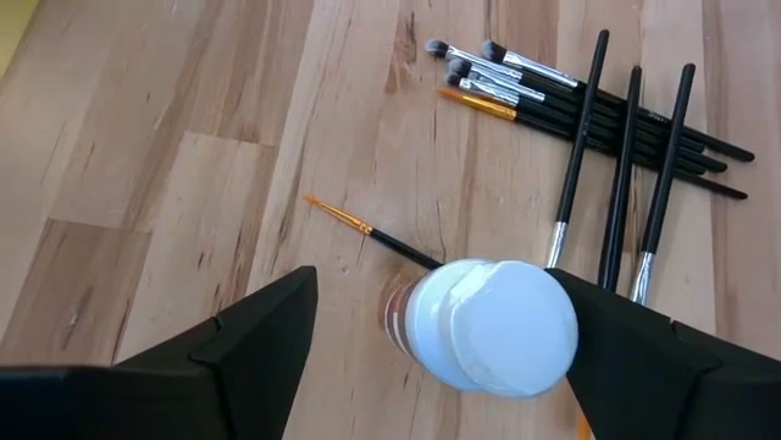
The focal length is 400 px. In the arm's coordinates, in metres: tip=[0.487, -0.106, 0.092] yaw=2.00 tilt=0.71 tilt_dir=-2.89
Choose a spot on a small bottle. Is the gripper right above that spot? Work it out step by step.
Small bottle: at (494, 323)
Where the gripper would land: (429, 292)
Gap right in the picture ≈ 0.004 m
Gap up in the picture ≈ -0.012 m
Picture right, in the arm's axes = (cos(yaw), sin(yaw)) = (cos(2.00), sin(2.00)) = (-0.416, 0.909)
Picture up, in the arm's axes = (-sin(yaw), cos(yaw)) = (-0.909, -0.416)
Move = gap right × picture right + gap up × picture up = 0.004 × (-0.416, 0.909) + (-0.012) × (-0.909, -0.416) = (0.009, 0.009) m
Goal = tip + move = (0.487, -0.106) + (0.009, 0.009) = (0.496, -0.097) m
Length of the move = √(0.009² + 0.009²) = 0.013 m
Lined up (within 0.02 m)? 0.013 < 0.02, so yes
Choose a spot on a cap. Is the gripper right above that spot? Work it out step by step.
Cap: at (537, 330)
Where the gripper would land: (429, 292)
Gap right in the picture ≈ 0.014 m
Gap up in the picture ≈ -0.013 m
Picture right, in the arm's axes = (cos(yaw), sin(yaw)) = (cos(2.00), sin(2.00)) = (-0.416, 0.909)
Picture up, in the arm's axes = (-sin(yaw), cos(yaw)) = (-0.909, -0.416)
Move = gap right × picture right + gap up × picture up = 0.014 × (-0.416, 0.909) + (-0.013) × (-0.909, -0.416) = (0.006, 0.018) m
Goal = tip + move = (0.487, -0.106) + (0.006, 0.018) = (0.493, -0.088) m
Length of the move = √(0.006² + 0.018²) = 0.019 m
Lined up (within 0.02 m)? 0.019 < 0.02, so yes
